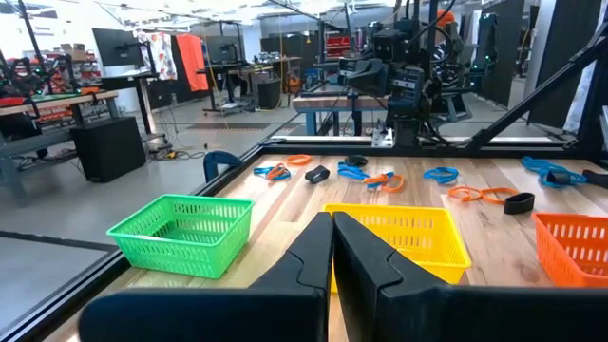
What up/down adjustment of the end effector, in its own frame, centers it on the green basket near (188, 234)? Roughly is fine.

Move 0.18 meters down.

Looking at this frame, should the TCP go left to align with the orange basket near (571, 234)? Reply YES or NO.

NO

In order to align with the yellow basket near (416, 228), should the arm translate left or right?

Right, I think.

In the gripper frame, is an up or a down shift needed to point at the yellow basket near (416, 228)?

It's down.

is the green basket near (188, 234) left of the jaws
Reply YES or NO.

YES

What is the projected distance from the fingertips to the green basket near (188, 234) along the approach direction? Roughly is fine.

That'd be 0.30 meters.

